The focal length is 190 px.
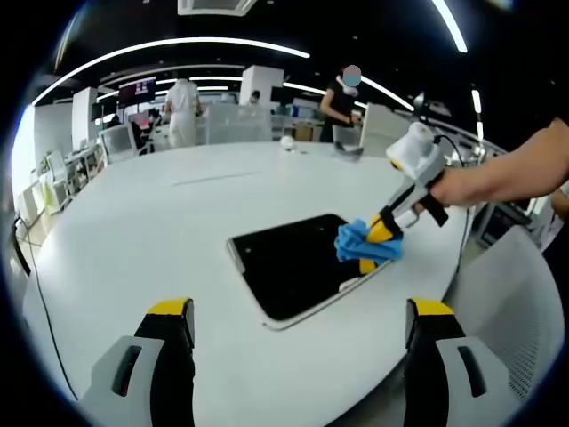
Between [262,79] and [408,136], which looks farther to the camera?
[262,79]

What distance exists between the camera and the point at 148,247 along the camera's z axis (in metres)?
0.237

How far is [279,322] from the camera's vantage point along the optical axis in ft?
0.581

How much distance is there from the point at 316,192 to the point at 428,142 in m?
0.334

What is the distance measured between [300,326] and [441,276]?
0.886 ft

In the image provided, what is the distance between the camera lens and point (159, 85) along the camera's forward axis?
346.2 cm

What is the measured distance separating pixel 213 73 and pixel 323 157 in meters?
6.185

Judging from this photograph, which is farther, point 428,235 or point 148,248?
point 428,235

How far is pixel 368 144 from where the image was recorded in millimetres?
1131

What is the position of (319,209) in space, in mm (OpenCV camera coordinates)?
(54, -17, 415)

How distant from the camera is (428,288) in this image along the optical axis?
23.0cm

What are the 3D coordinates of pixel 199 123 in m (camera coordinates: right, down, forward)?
(-1.280, -1.259, 2.077)

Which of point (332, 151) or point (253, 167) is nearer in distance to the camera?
point (253, 167)

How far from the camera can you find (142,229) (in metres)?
0.272

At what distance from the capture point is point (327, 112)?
1571 millimetres

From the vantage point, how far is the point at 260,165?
676 mm

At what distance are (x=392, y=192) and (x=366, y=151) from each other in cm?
68.3

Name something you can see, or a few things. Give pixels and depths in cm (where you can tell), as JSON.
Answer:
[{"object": "cloth", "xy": [363, 245], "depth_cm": 29.0}, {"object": "white round table", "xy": [159, 222], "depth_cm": 29.9}, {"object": "dark rectangular mirror", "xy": [289, 261]}]
